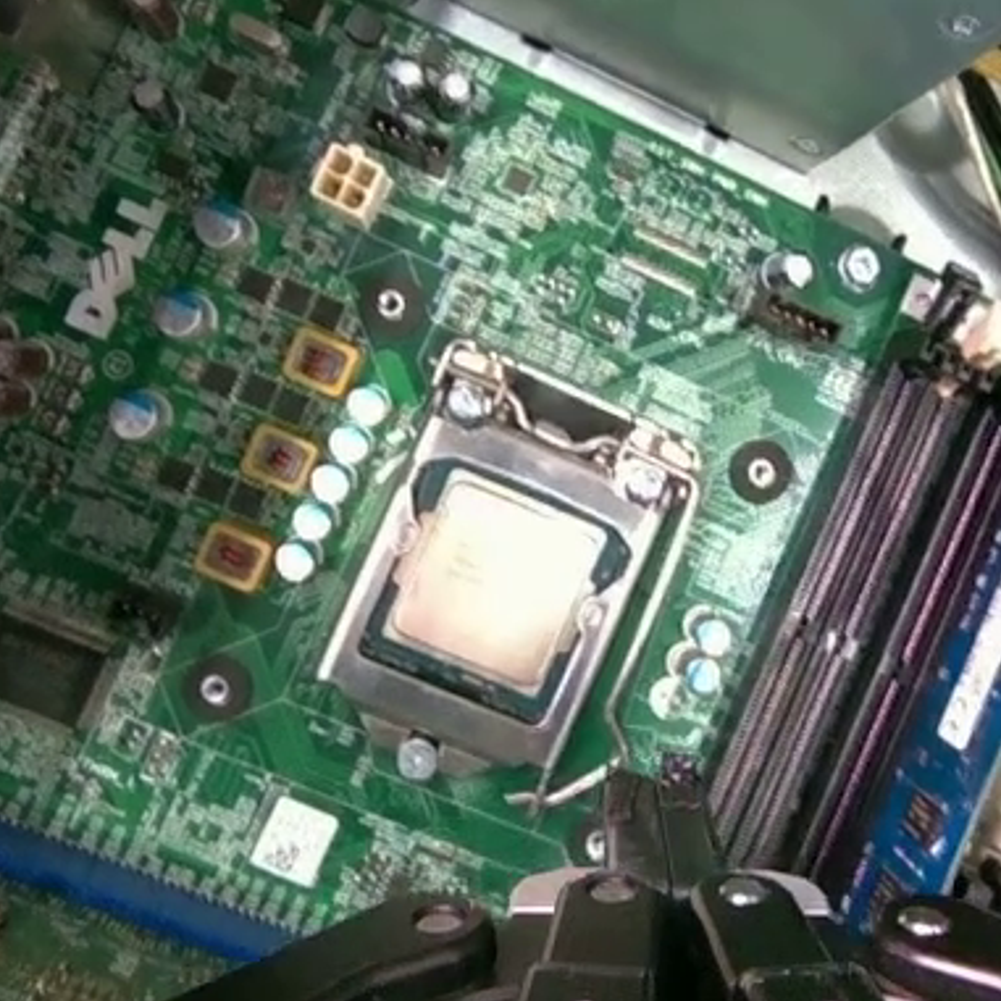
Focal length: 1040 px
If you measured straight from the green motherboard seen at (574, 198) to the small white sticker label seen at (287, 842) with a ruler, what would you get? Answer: The green motherboard and the small white sticker label are 12.8 centimeters apart.
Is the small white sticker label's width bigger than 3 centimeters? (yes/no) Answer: no
